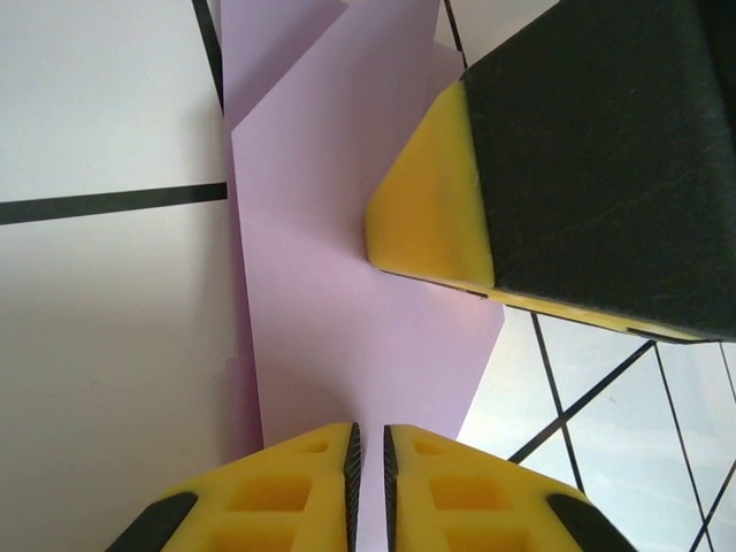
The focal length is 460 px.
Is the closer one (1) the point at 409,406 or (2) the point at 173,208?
(2) the point at 173,208

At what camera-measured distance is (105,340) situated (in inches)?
3.33

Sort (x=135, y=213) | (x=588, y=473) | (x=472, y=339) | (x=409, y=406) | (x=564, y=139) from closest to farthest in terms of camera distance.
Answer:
1. (x=564, y=139)
2. (x=135, y=213)
3. (x=409, y=406)
4. (x=472, y=339)
5. (x=588, y=473)

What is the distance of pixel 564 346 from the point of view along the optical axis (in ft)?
0.593

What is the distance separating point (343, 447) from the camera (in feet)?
0.258

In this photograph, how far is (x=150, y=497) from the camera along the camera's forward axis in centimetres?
8.5

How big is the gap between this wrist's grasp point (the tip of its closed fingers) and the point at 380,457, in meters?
0.027

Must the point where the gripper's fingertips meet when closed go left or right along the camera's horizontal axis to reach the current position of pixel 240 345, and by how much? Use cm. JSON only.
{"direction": "left", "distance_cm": 2.9}

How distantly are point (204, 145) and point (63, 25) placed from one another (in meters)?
0.033

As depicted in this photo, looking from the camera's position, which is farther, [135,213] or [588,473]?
[588,473]

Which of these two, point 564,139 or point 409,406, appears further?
point 409,406

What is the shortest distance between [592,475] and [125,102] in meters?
0.199

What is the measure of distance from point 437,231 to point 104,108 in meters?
0.071

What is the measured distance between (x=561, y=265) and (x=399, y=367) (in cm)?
7.0

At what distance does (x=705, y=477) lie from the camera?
24.7 centimetres

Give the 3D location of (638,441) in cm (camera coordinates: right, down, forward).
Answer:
(12.5, 7.4, 20.7)

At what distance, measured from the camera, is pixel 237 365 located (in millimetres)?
99

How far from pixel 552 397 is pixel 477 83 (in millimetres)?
134

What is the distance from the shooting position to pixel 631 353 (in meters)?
0.217

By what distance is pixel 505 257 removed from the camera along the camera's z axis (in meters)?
0.069

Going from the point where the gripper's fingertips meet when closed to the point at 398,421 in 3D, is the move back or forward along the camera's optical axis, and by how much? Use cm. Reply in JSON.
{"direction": "forward", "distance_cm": 3.0}

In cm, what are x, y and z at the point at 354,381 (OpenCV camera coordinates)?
(-0.3, 2.6, 11.7)

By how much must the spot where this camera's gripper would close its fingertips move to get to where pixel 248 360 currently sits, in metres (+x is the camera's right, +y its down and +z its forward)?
(-0.027, -0.016, 0.007)

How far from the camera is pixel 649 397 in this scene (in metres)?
0.221

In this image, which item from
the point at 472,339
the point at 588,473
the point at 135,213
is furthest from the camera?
the point at 588,473

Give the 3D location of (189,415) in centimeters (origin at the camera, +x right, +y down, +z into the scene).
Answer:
(-3.6, 2.8, 9.1)

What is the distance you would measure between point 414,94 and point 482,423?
109mm
